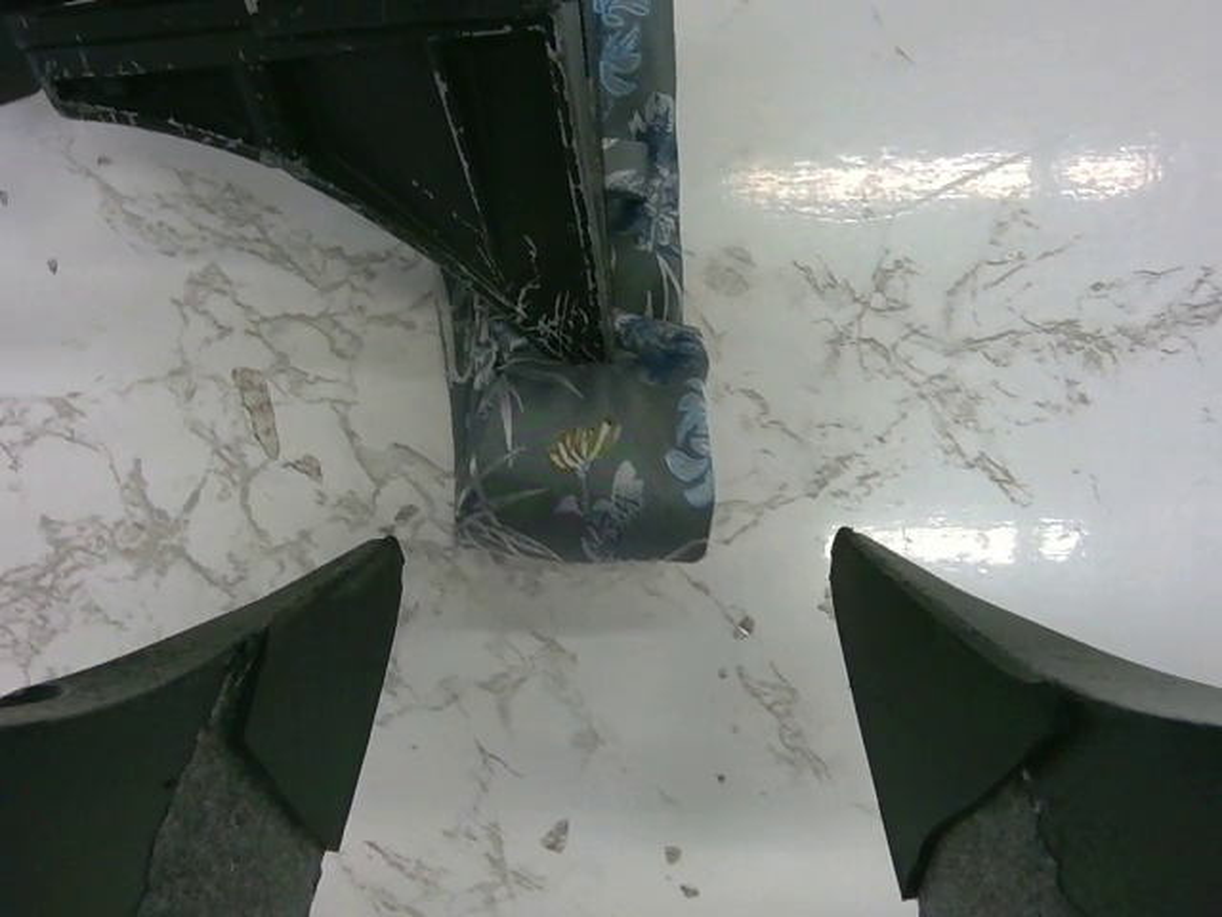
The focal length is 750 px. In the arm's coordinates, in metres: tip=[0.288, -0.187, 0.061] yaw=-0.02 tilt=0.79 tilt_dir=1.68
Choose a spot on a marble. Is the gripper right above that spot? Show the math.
Marble: pixel (951, 201)
Going straight down, the gripper lands at: (620, 544)
Error right in the image ≈ 0.079 m
Error up in the image ≈ 0.080 m
Image right, in the arm's axes = (cos(yaw), sin(yaw)) = (cos(-0.02), sin(-0.02)) = (1.000, -0.020)
Image up, in the arm's axes = (-sin(yaw), cos(yaw)) = (0.020, 1.000)
Move = error right * image right + error up * image up = 0.079 * (1.000, -0.020) + 0.080 * (0.020, 1.000) = (0.081, 0.078) m
Target = tip + move = (0.288, -0.187) + (0.081, 0.078) = (0.369, -0.109) m
Distance to move = sqrt(0.081^2 + 0.078^2) = 0.112 m
Lined up (within 0.02 m)? 0.112 >= 0.02, so no
